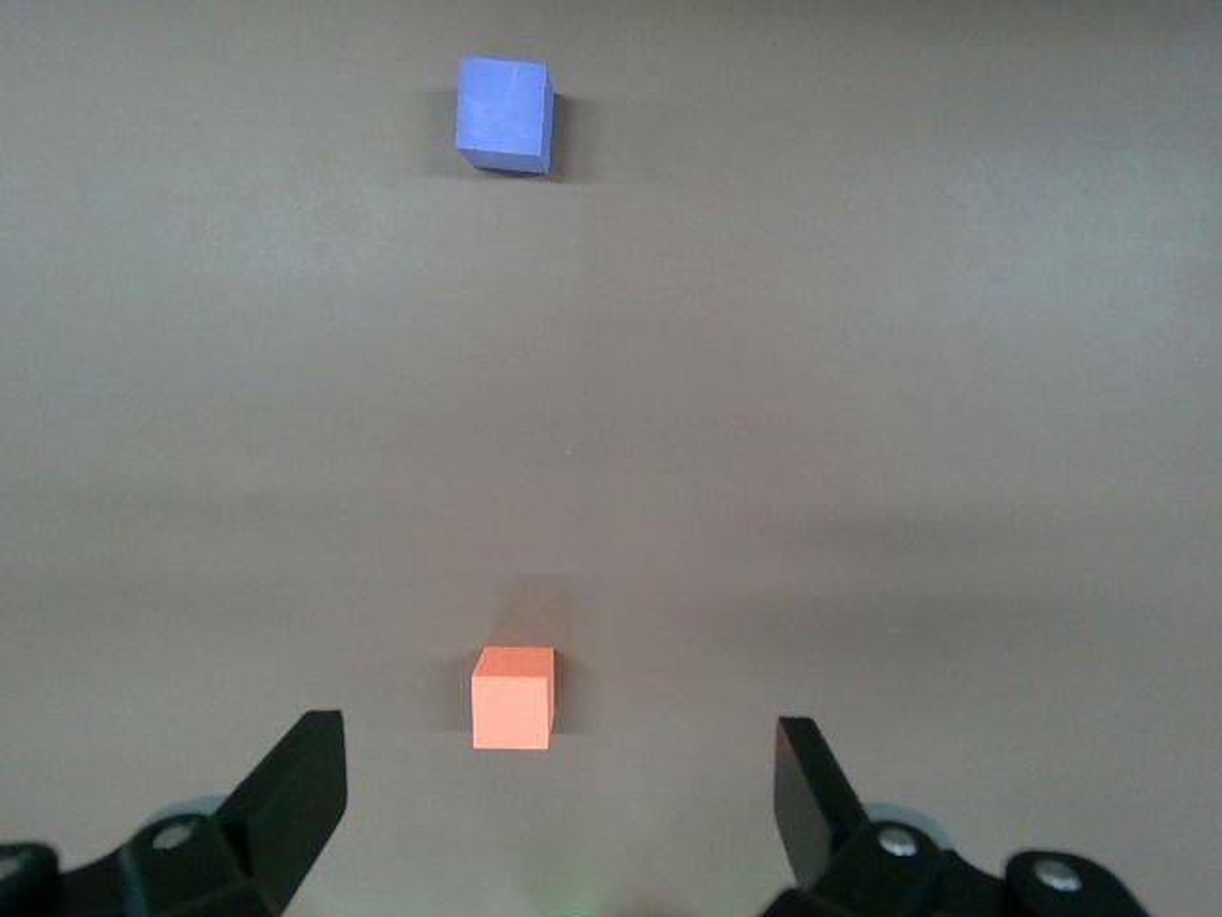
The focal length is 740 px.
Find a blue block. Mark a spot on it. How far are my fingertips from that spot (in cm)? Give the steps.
Where the fingertips would meet: at (567, 730), depth ≈ 16.4 cm
Blue block: at (503, 132), depth ≈ 50.1 cm
Ahead = object depth - fingertip depth = 50.1 - 16.4 = 33.7 cm
Right of the fingertips ≈ -6.6 cm
Down from the fingertips ≈ -28.4 cm
Total distance = √(ahead² + right² + down²) = √(33.7² + (-6.6)² + (-28.4)²) = 44.6 cm
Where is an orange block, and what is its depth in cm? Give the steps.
Pixel: (516, 677)
Opposite edges: (511, 747), (514, 645)
Size in the image = √((514 - 511)² + (747 - 645)²) = 102 px
Actual size ≈ 8.2 cm
Depth = focal length · actual size / size in the image = 740 · 8.2 / 102 = 59.5 cm
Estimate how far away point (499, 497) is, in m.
0.614
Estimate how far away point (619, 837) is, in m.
0.676
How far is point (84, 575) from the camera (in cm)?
62.4
